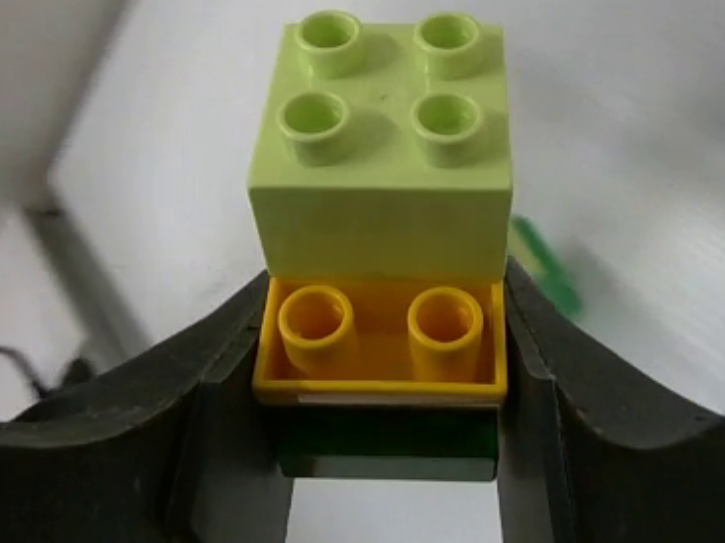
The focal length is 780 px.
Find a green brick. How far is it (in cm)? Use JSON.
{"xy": [365, 191], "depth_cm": 10.3}
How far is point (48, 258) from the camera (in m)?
0.627
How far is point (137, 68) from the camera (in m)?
0.616
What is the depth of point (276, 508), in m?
0.113
